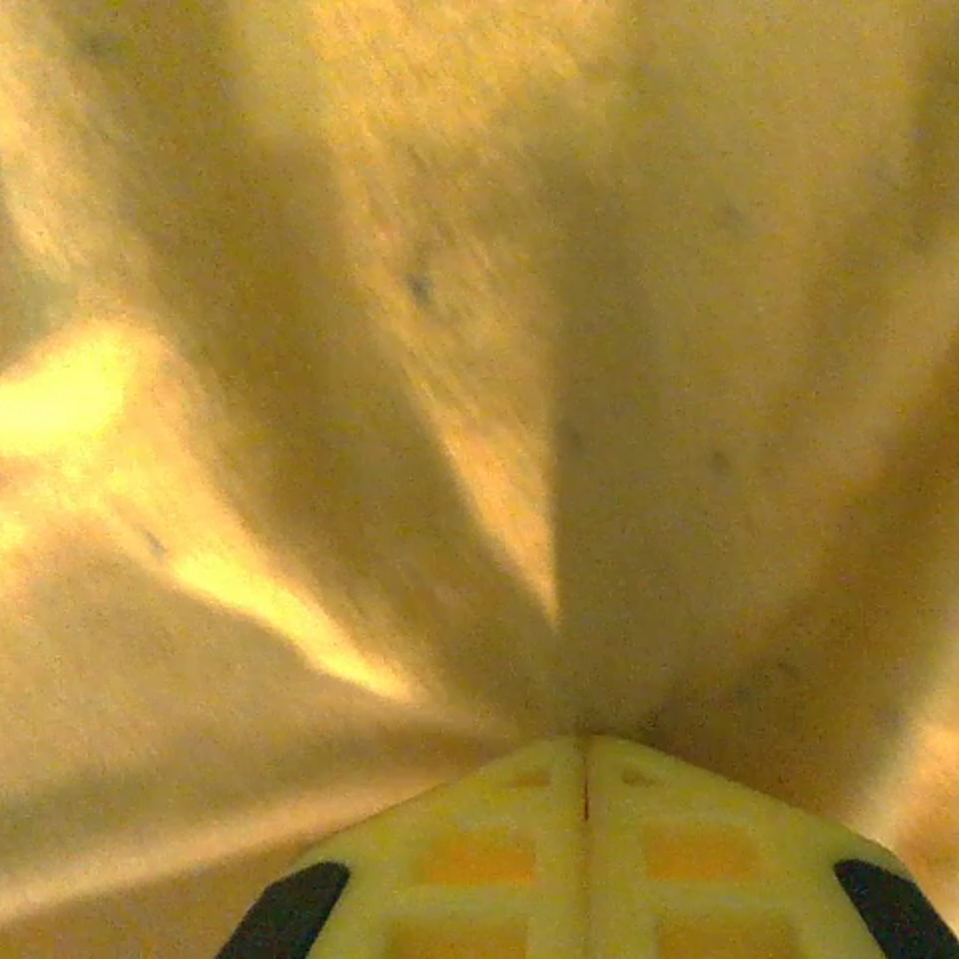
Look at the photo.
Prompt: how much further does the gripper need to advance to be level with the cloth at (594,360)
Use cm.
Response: 1.4 cm.

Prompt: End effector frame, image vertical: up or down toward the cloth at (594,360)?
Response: Up.

